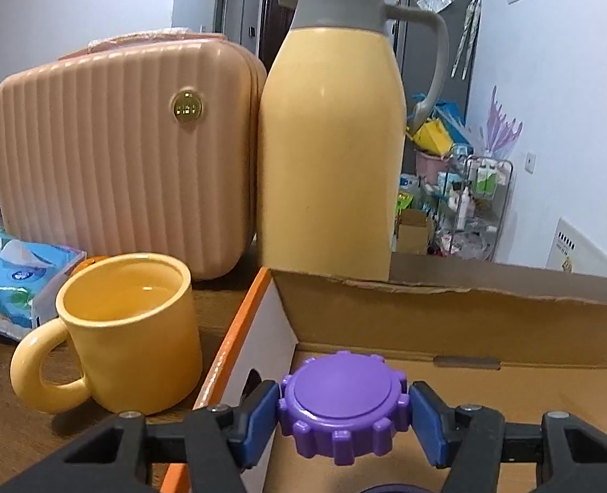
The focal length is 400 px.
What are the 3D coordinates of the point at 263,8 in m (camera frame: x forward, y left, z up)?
(3.974, 0.515, 2.702)

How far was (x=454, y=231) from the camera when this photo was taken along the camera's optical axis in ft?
6.402

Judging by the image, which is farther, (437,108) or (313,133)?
(437,108)

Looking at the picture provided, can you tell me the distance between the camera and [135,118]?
323 mm

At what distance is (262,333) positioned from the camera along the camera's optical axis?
24.2 cm

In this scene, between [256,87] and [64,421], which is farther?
[256,87]

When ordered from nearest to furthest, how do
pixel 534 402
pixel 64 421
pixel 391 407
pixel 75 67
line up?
pixel 391 407 → pixel 64 421 → pixel 534 402 → pixel 75 67

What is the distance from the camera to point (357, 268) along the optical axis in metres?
0.374

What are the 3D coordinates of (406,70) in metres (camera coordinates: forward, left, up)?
(2.569, -0.687, 1.252)

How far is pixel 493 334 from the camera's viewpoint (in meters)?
0.281

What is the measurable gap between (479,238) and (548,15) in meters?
1.190

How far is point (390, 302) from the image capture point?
28.2 centimetres

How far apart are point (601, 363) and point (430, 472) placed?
209mm

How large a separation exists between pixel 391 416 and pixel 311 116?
0.256 meters

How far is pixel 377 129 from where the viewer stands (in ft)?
1.085

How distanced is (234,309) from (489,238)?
185.5 cm

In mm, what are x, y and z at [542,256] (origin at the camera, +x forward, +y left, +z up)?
(1398, -942, -22)

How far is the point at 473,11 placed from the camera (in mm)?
2294

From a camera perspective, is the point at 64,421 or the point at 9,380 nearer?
the point at 64,421

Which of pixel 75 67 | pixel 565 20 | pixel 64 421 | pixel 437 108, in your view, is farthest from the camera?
pixel 437 108

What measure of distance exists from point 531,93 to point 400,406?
1917 mm

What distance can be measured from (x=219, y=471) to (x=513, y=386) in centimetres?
27.1

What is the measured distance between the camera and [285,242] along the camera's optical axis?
367 mm
